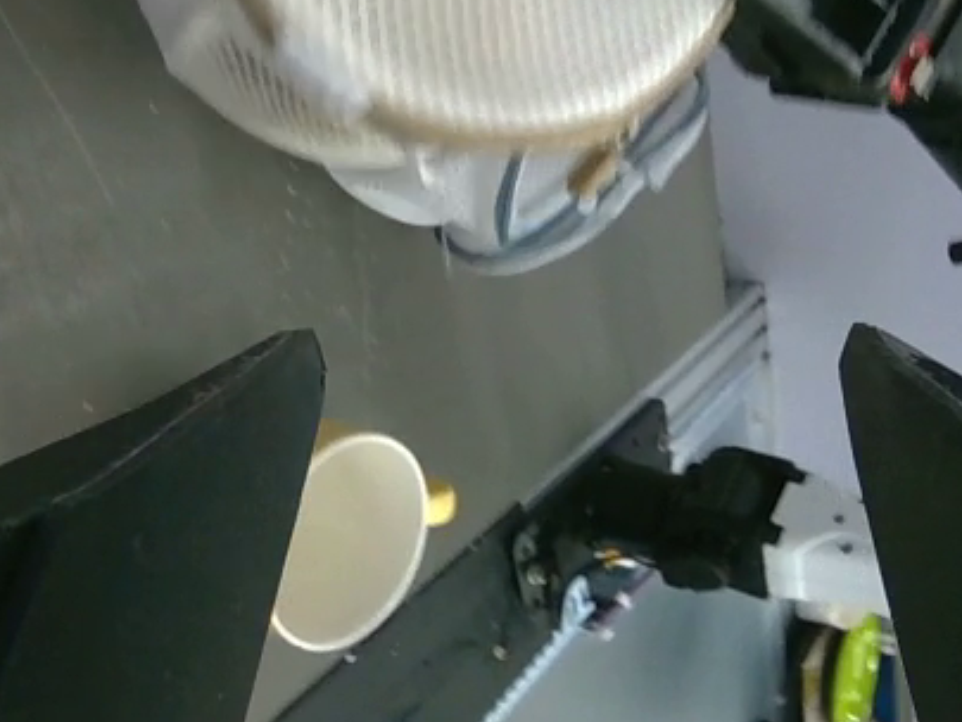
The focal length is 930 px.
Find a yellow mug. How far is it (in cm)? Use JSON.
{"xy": [371, 507], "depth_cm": 38.3}
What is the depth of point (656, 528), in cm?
61.3
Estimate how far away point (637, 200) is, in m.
0.706
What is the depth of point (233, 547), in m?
0.111
